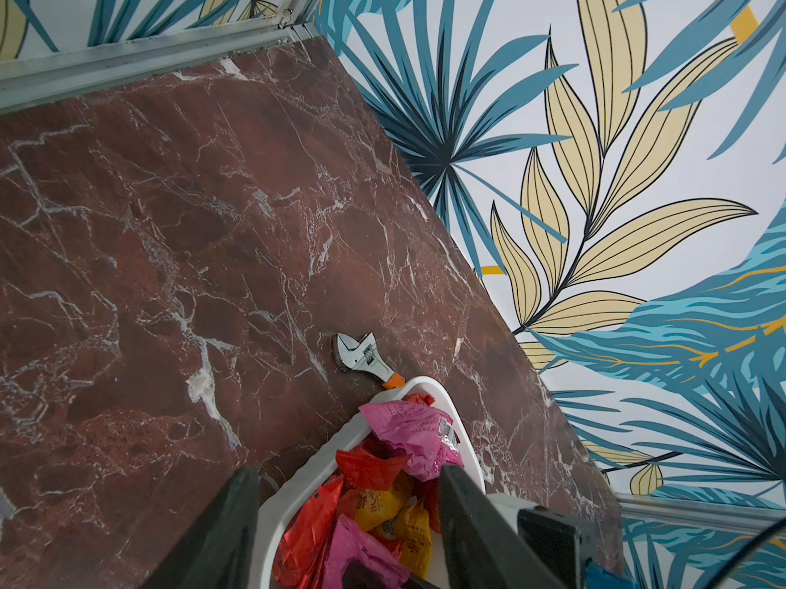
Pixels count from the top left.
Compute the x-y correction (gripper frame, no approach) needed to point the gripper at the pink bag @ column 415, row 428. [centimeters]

It's 5.3 centimeters to the right and 11.6 centimeters down.

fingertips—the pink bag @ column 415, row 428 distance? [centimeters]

I estimate 17.7 centimeters.

